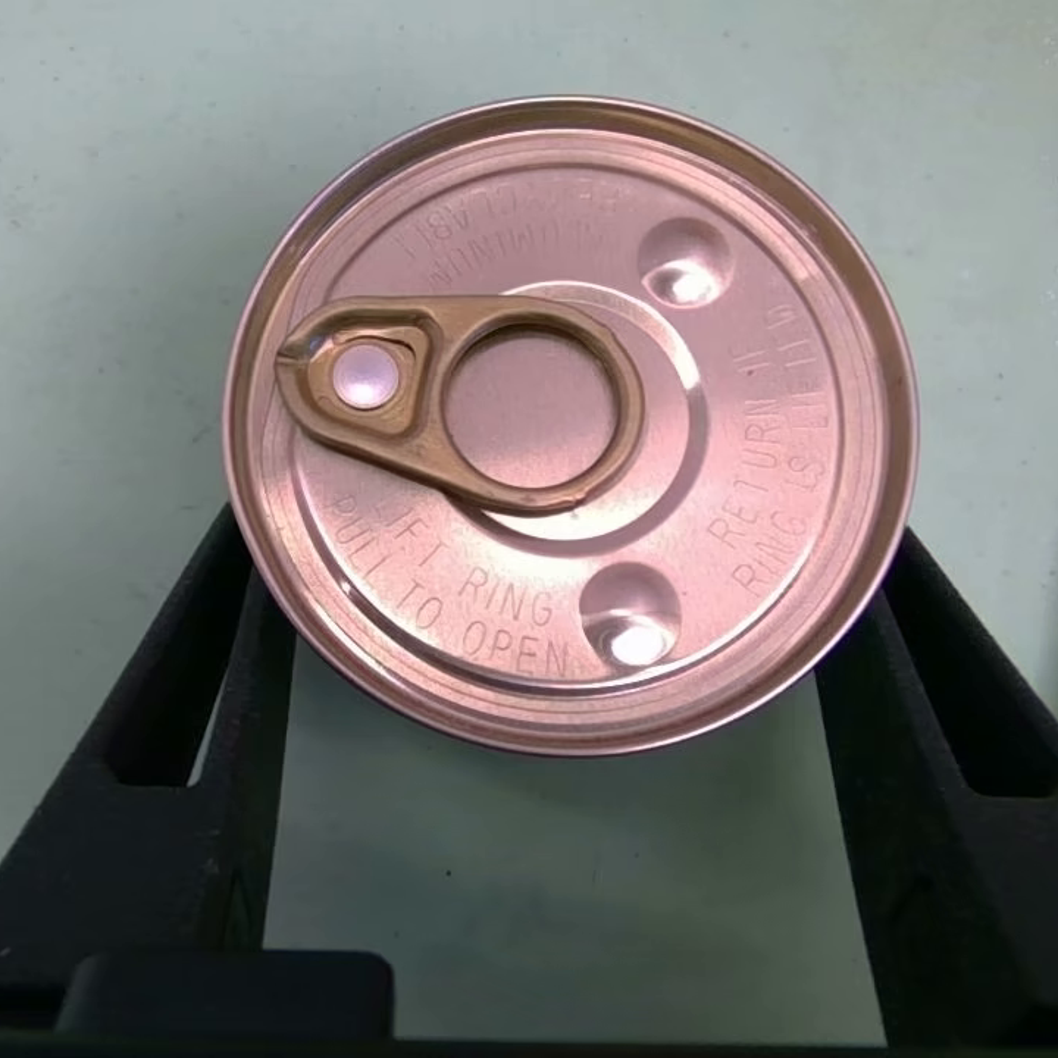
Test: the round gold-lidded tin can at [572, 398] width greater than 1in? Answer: yes
